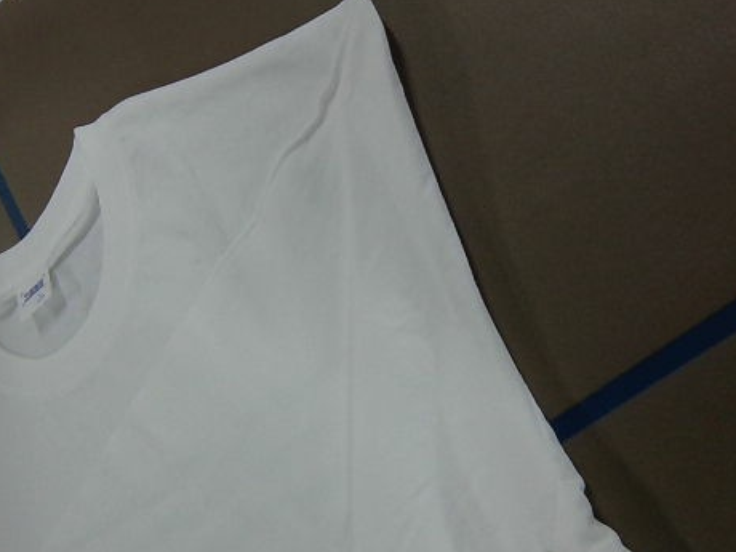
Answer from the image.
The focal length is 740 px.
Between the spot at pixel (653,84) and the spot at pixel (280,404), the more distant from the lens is the spot at pixel (280,404).
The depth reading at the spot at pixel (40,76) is 45.4cm.
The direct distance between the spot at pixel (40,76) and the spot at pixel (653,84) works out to 36.1cm.
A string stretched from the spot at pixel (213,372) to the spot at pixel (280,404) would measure 4.5cm.
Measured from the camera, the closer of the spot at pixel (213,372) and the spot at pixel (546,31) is the spot at pixel (546,31).
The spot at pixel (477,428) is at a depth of 31.9cm.
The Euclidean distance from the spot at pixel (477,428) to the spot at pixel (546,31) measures 17.2cm.
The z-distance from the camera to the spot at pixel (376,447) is 34.2cm.
